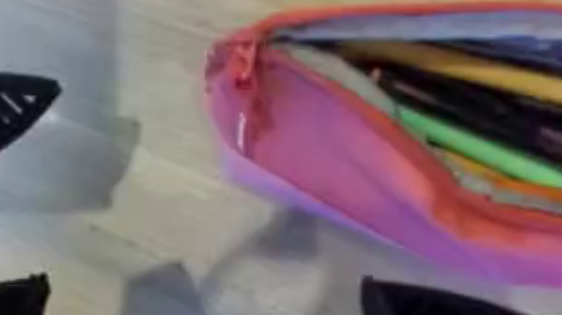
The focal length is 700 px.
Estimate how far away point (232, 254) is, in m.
0.348
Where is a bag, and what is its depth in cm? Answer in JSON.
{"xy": [438, 184], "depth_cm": 26.0}
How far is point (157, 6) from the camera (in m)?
0.356
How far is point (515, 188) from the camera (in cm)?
27.8
